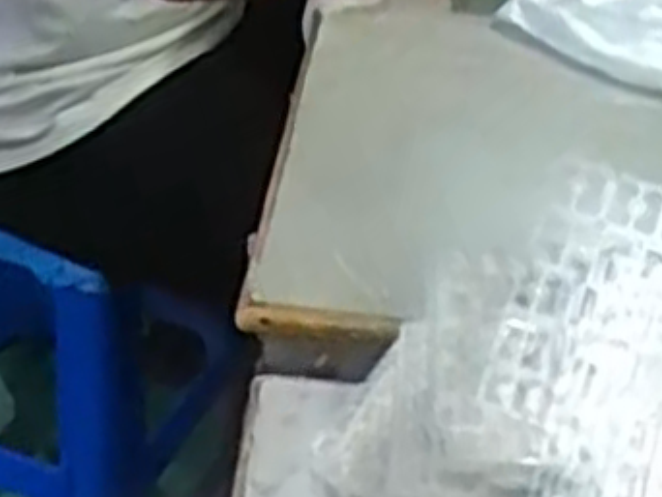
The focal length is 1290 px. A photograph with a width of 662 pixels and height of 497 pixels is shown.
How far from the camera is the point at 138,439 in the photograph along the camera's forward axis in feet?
5.123

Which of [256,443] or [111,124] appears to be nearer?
[256,443]

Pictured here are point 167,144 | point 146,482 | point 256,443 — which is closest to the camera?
point 256,443

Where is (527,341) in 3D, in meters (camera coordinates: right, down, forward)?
(0.057, 0.027, 0.375)

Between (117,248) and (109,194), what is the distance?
10.1 cm

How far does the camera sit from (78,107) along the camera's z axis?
3.548 ft

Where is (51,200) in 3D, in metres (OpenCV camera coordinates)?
(-0.250, -0.043, 1.151)

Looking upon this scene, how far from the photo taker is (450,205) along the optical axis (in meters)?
0.617

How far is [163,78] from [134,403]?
0.553 m

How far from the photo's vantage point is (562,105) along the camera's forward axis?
27.69 inches

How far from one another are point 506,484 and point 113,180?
0.857 m

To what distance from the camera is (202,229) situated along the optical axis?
53.27 inches

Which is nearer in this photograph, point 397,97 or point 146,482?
point 397,97

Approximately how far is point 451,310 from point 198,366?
114.1 cm

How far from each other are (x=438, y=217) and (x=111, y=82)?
1.781ft

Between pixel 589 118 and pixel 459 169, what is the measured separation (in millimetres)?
98

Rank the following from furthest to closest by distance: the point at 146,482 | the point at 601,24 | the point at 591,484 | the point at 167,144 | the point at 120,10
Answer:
the point at 146,482 > the point at 167,144 > the point at 120,10 > the point at 601,24 > the point at 591,484

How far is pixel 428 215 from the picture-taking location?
23.79 inches

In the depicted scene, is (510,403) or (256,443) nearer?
(510,403)

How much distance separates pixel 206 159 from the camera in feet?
4.089

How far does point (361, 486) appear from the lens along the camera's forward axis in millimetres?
421

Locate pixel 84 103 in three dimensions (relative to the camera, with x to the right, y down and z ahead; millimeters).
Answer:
(-208, -122, 1082)

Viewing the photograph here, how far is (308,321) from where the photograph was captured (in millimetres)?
517
